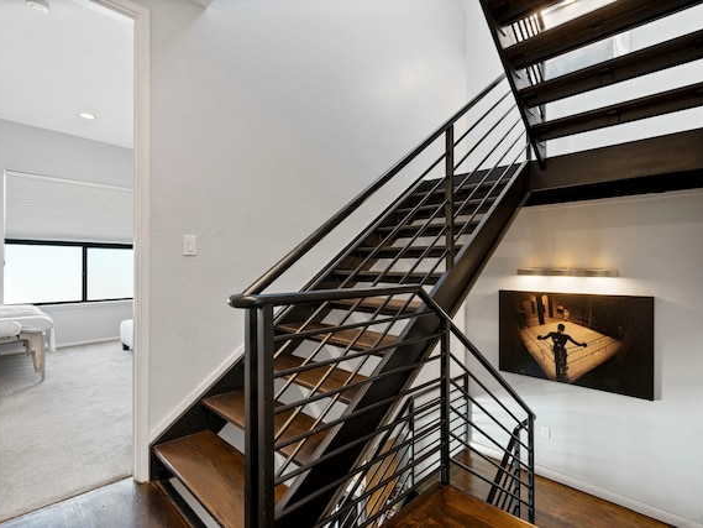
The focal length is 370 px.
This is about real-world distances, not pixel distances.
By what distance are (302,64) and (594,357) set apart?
3437mm

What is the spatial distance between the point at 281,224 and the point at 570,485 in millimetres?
3533

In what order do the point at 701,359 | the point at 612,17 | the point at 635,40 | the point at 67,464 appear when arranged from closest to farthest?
the point at 612,17 < the point at 67,464 < the point at 701,359 < the point at 635,40

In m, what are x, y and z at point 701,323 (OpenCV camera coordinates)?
(2.72, 0.46, 2.85)

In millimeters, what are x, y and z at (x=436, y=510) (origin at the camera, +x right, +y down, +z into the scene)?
(368, 1059, 1605)

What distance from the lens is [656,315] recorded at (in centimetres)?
303

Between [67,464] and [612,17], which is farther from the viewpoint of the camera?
[67,464]

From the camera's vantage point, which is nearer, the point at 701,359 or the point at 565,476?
the point at 701,359

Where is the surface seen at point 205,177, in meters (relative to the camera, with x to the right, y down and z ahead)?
(-0.84, -0.50, 2.18)

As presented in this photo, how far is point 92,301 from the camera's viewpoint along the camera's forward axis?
5.56 metres

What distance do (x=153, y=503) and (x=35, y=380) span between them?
2819 millimetres

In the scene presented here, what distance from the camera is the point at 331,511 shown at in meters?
1.47

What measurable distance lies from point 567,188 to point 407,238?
1283mm

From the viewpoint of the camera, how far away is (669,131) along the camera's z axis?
124 inches

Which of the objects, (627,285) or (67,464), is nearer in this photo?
(67,464)

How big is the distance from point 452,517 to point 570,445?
2562mm

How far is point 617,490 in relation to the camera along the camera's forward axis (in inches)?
126

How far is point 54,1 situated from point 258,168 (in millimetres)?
1827

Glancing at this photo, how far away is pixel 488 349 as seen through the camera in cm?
399

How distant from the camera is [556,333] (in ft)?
11.4

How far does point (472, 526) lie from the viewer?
151 cm

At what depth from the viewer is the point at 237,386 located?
2280 mm

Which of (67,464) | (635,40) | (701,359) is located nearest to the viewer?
(67,464)
